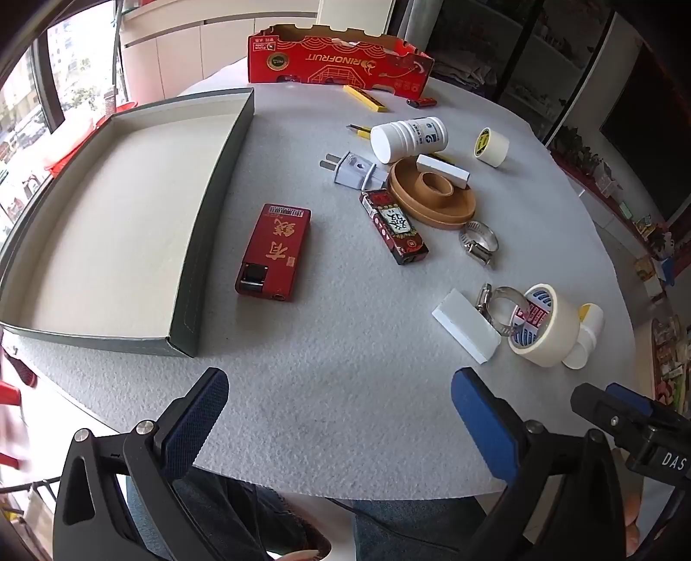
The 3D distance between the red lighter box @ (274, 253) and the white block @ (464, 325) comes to 127 millimeters.
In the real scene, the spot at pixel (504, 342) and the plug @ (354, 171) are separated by 175 millimeters, point to point.
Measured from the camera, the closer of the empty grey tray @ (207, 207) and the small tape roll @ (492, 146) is the empty grey tray.
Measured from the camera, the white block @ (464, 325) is 155 millimeters away.
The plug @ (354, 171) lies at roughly 196 millimeters from the camera.
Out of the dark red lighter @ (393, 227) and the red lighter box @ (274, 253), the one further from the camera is the dark red lighter.
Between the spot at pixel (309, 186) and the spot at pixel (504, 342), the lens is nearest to the spot at pixel (504, 342).
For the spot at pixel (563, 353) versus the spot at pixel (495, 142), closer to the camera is the spot at pixel (563, 353).
